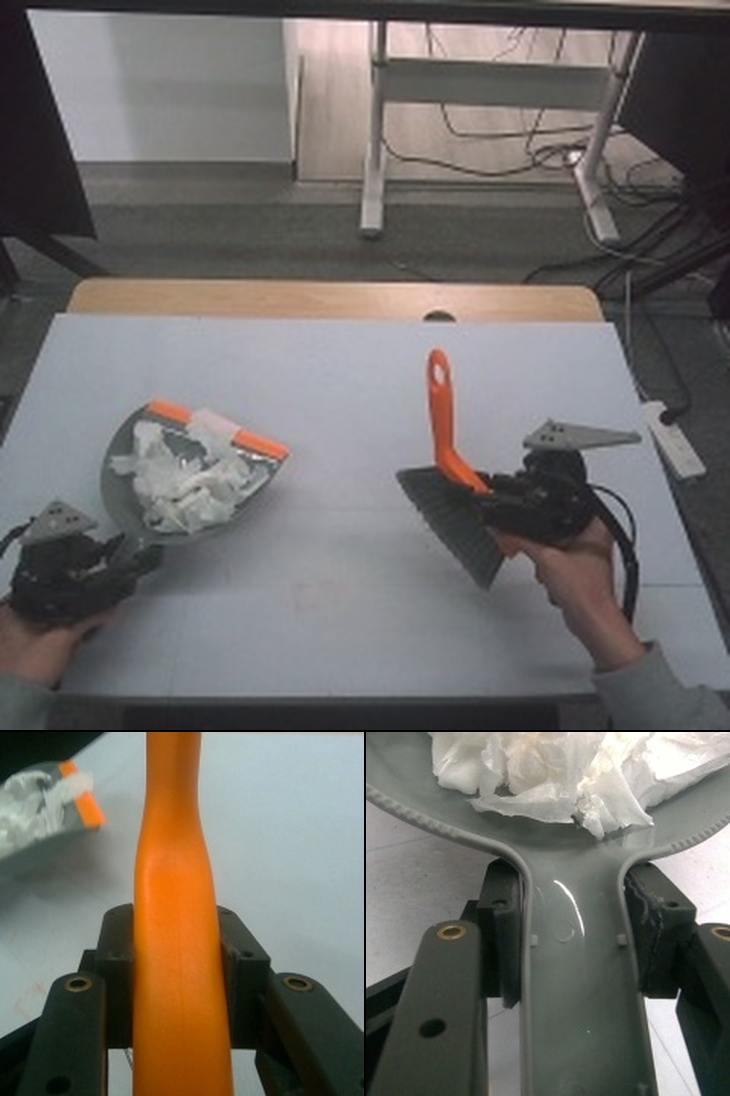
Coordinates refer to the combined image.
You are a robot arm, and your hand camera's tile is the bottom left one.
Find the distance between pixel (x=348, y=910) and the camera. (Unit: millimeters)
230
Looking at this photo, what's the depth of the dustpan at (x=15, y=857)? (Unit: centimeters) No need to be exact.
27
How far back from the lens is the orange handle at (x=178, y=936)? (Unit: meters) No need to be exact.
0.08
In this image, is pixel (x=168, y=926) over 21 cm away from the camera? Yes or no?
No
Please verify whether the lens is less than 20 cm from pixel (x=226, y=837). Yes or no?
No
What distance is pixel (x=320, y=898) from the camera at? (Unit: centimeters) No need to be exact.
24
